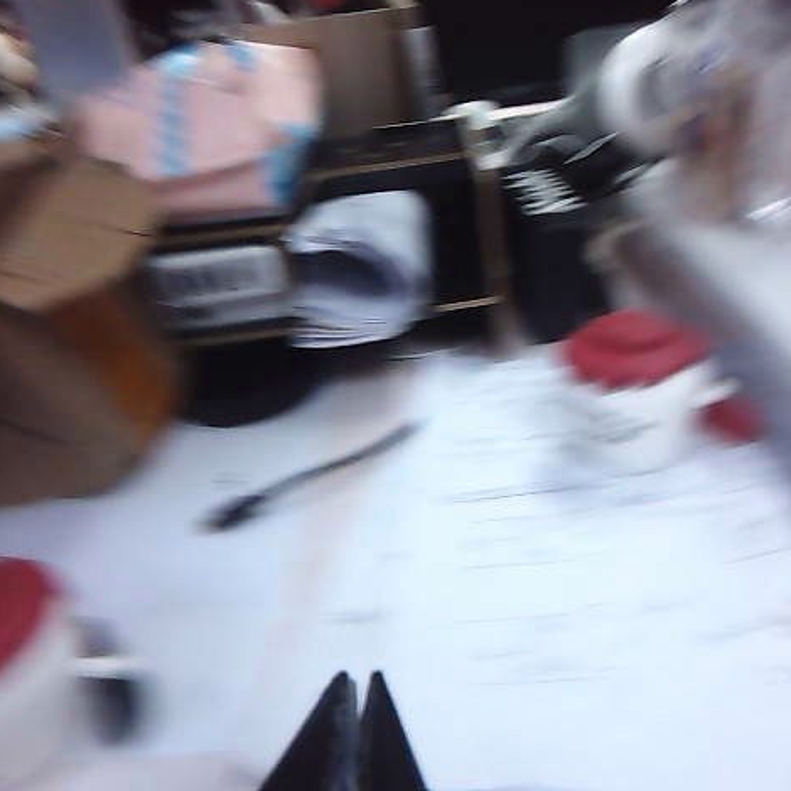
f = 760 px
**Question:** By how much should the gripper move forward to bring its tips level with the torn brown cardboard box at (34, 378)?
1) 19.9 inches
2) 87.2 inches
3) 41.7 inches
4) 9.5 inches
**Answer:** 4

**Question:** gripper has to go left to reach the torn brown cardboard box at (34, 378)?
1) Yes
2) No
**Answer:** 1

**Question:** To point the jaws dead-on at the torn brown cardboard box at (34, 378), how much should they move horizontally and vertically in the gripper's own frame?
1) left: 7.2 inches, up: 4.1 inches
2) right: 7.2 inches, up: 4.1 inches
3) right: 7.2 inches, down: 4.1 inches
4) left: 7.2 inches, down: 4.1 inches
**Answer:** 4

